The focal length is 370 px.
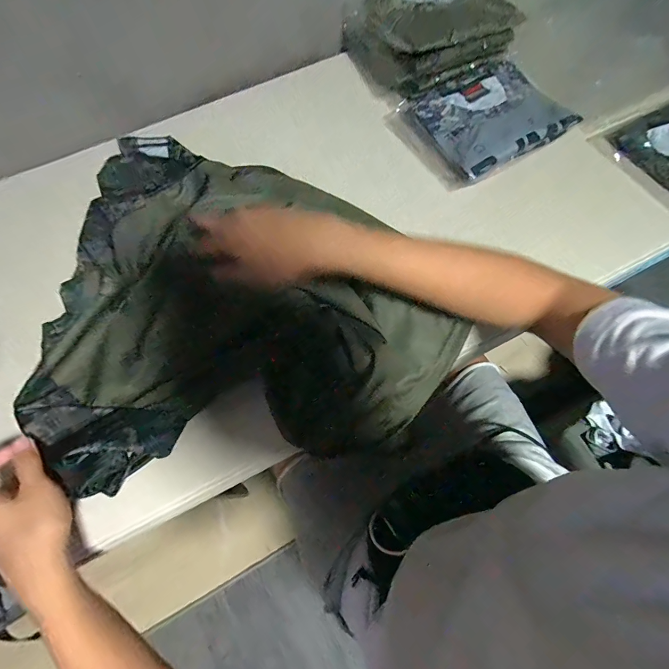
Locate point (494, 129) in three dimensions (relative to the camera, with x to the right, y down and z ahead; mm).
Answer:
(234, -301, 536)

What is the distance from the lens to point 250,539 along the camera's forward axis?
3.479 feet

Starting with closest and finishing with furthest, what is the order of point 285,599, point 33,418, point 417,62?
point 33,418 < point 417,62 < point 285,599

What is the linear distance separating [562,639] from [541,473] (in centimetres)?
36.3

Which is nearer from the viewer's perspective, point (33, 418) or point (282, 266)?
point (282, 266)

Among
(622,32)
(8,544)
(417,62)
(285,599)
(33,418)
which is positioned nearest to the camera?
(8,544)

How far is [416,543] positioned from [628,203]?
0.587 metres

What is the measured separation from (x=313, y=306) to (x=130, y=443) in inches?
9.78

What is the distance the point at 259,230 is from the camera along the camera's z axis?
1.151 ft

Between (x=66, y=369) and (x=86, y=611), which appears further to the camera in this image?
(x=66, y=369)

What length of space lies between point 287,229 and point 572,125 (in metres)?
0.510

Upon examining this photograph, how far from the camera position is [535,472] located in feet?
1.786

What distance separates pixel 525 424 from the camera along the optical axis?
1.955 ft

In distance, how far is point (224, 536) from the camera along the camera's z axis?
103.2 cm

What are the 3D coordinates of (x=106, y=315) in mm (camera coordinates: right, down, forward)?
(-287, -24, 459)

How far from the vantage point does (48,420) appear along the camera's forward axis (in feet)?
1.316

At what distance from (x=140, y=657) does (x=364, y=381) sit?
0.337 meters

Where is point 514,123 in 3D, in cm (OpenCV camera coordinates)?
(26.6, -31.2, 54.0)

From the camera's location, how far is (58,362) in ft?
1.419

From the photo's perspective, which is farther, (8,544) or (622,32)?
(622,32)

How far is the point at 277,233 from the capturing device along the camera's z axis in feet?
1.143

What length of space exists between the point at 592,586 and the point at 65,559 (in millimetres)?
421

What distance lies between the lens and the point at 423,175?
0.593 meters
